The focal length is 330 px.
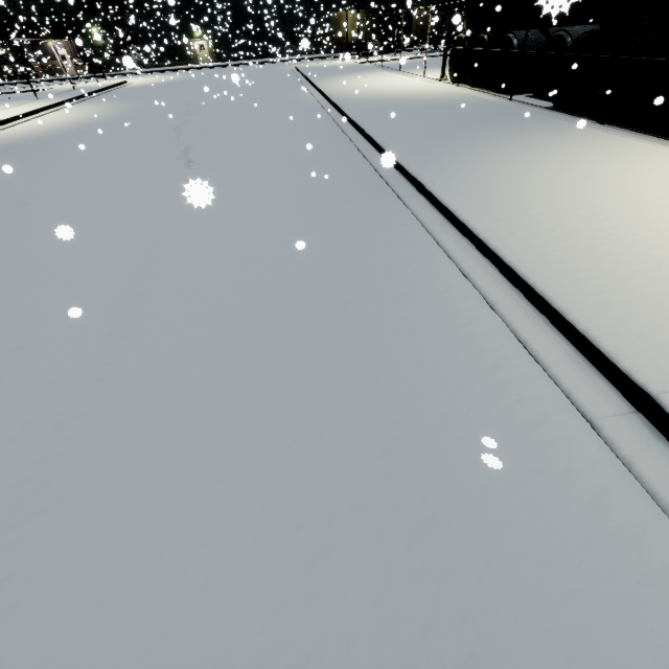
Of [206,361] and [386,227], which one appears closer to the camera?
[206,361]

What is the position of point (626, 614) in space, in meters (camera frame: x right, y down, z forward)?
(1.60, 1.53, 1.84)

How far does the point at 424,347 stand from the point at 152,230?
5329 mm

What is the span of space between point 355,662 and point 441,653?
0.45 meters

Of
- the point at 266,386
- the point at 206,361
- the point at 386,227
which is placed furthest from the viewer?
the point at 386,227

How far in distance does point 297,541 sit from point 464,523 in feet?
3.63

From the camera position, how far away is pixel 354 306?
400cm

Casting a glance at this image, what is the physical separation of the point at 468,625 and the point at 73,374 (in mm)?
3949

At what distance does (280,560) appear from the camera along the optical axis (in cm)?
210

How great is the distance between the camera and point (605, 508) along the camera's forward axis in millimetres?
2225

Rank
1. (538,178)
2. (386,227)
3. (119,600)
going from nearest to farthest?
1. (119,600)
2. (386,227)
3. (538,178)

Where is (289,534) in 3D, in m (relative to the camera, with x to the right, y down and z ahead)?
(-0.30, 1.33, 2.21)

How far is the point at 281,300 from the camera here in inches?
165

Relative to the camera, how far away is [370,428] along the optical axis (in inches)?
109

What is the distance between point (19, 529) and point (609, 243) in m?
6.52

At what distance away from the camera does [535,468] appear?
2.45 meters

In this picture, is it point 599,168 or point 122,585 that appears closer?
point 122,585

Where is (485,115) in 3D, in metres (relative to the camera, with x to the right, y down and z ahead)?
(4.68, -6.79, 10.38)

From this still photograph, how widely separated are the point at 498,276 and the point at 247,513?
12.4 feet

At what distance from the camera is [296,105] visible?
1577 cm

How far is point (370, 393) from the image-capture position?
304 centimetres

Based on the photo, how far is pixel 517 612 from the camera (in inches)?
73.6

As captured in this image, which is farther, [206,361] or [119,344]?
[119,344]
